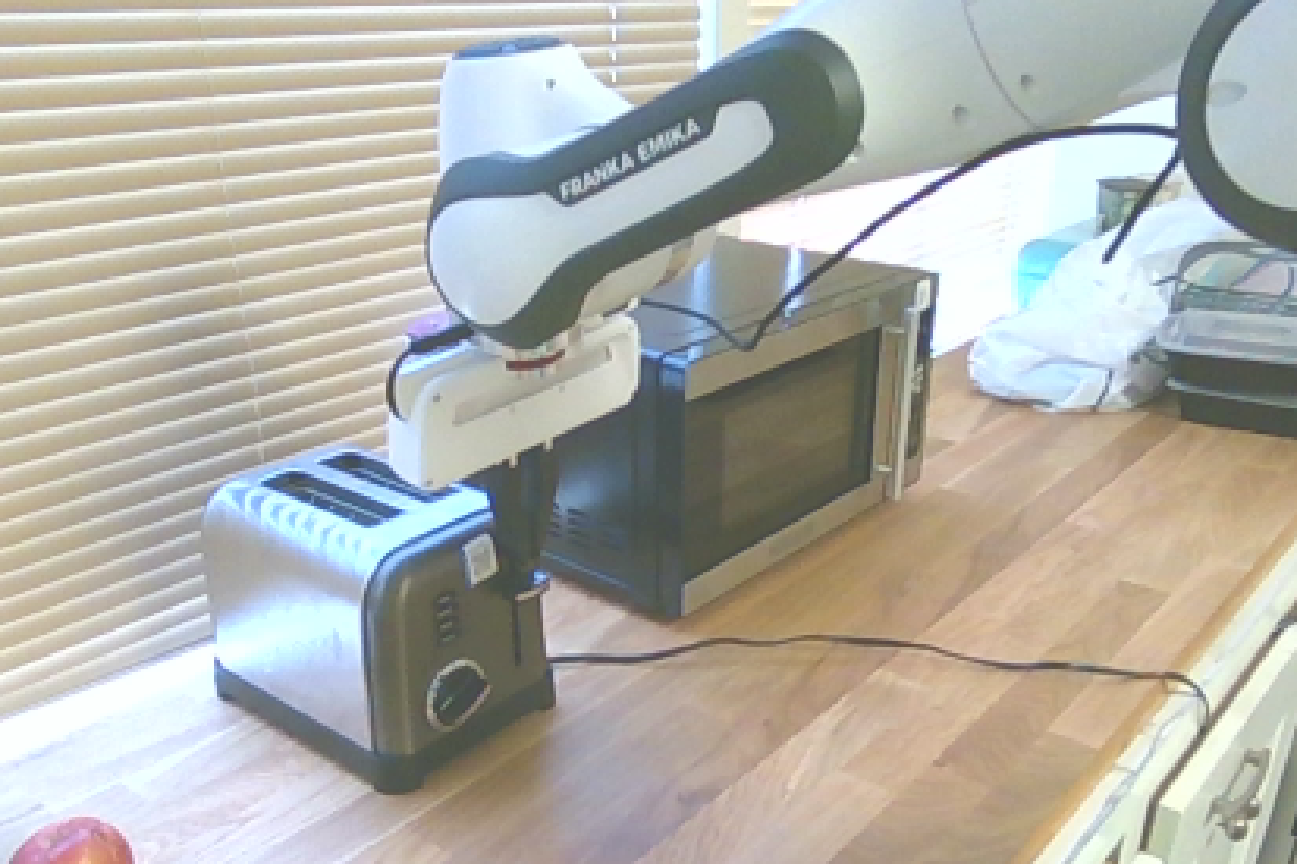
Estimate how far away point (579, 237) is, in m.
0.608
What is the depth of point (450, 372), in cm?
77.8
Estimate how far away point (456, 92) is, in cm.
71.7
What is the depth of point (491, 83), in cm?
70.4
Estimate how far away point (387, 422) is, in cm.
79.5
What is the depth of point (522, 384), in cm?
83.0
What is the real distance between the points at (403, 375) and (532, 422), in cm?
10.7
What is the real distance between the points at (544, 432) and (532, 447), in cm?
2.3
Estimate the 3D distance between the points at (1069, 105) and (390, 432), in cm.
44.5
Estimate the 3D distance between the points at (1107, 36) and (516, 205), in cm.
27.5
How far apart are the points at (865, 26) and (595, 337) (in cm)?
34.8
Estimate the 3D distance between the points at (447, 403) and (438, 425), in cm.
1.5
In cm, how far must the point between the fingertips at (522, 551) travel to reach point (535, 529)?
2.0
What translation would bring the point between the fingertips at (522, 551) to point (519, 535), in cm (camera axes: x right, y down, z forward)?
0.1, -1.0, -2.7
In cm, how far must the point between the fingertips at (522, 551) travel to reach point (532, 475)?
6.1
